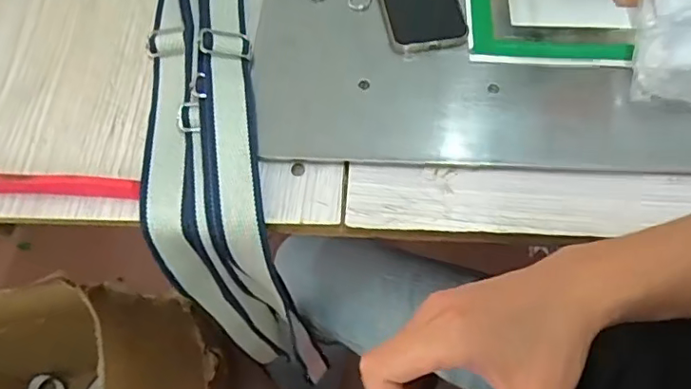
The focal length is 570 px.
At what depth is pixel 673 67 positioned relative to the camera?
0.442 meters

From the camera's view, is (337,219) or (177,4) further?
(177,4)

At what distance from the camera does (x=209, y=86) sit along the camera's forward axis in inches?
18.59

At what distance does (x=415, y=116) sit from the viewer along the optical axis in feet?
1.549

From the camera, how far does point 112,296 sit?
76.1 cm

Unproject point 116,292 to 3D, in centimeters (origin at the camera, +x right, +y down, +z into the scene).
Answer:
(-30.1, 12.9, 77.0)

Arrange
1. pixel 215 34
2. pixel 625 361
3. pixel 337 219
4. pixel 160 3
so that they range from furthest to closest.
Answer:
1. pixel 160 3
2. pixel 215 34
3. pixel 337 219
4. pixel 625 361

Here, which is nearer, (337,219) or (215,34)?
(337,219)

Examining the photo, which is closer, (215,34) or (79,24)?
(215,34)

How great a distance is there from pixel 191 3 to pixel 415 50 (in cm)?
21.3

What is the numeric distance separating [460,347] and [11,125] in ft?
1.408

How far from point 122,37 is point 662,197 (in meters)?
0.497

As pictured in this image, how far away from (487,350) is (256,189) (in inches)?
9.08

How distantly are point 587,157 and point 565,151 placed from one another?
0.019m

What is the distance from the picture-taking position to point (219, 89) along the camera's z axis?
0.473 metres

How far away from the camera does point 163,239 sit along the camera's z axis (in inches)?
18.10

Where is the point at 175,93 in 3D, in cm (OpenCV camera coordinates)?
(-14.5, -8.7, 49.1)

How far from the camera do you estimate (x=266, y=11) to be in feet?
1.700

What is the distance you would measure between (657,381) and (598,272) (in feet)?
0.315

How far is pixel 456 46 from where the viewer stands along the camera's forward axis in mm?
503

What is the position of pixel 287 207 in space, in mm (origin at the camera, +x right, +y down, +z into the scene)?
(-45, 10, 452)

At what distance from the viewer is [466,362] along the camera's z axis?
0.288 m

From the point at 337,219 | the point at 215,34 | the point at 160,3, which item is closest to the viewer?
the point at 337,219
